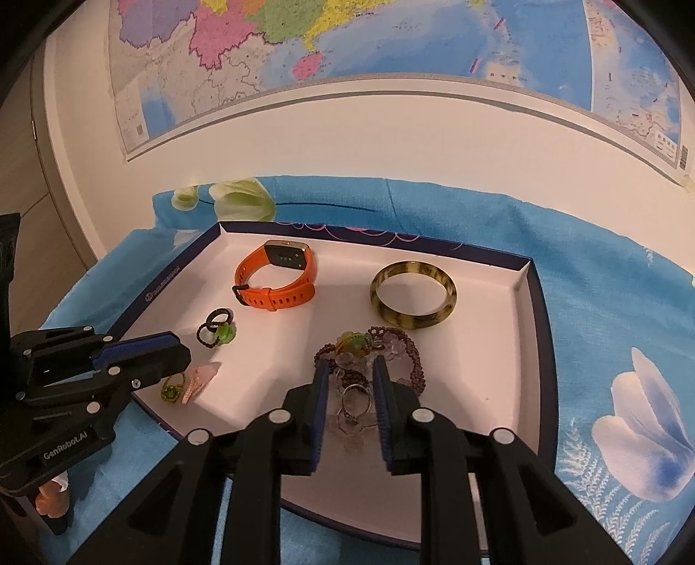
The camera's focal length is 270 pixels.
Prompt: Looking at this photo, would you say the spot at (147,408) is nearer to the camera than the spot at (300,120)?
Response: yes

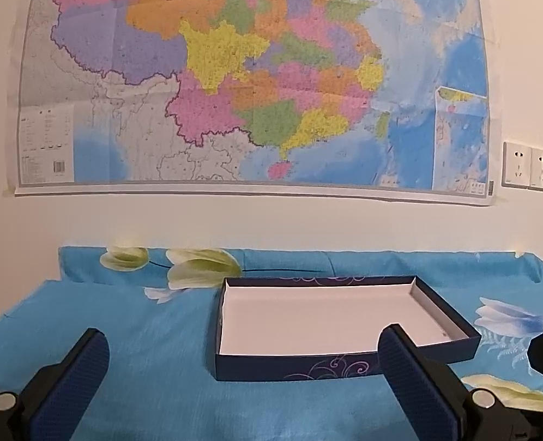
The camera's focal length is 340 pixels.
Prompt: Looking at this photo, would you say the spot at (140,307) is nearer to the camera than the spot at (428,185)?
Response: yes

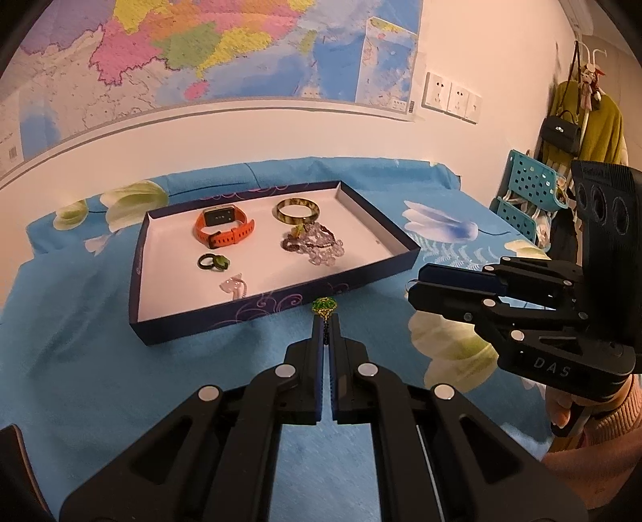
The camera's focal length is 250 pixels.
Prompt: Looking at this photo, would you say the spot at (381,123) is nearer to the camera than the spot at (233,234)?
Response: no

